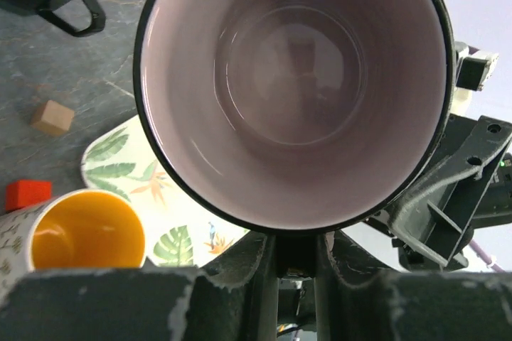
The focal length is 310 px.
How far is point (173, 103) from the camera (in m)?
0.099
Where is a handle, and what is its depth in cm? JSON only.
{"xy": [95, 28], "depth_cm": 30.5}
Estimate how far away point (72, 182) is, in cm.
33.6
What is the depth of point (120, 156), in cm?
38.8
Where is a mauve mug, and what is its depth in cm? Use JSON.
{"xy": [294, 90], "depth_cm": 13.4}
